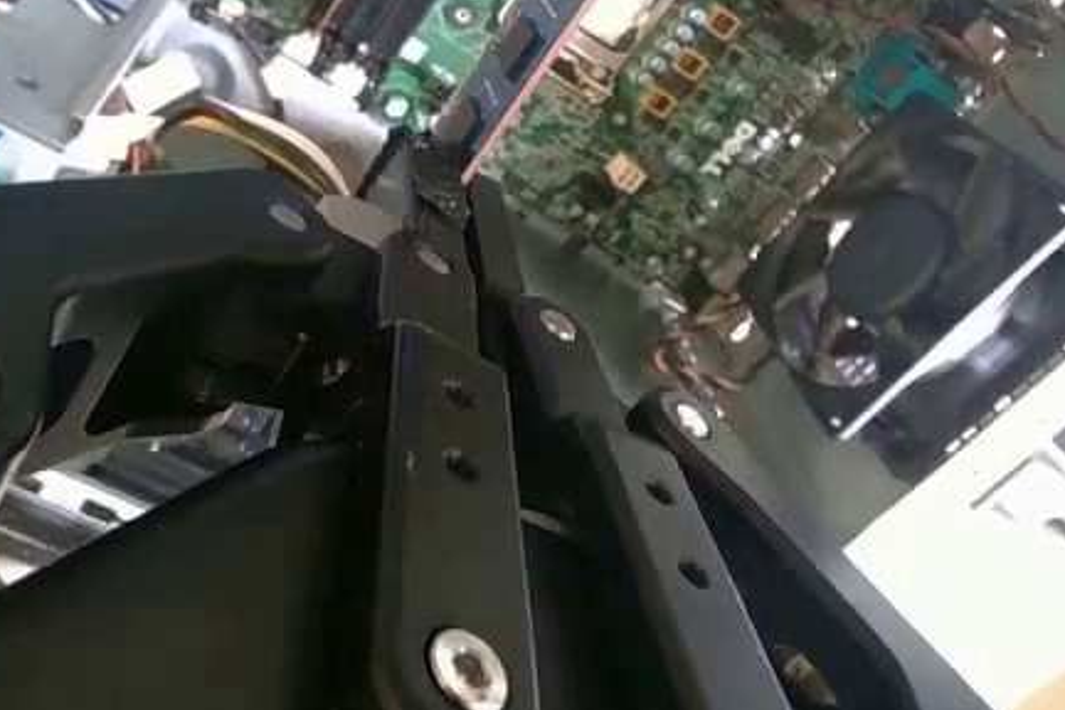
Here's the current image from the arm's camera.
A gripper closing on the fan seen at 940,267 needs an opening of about 9.1 cm.
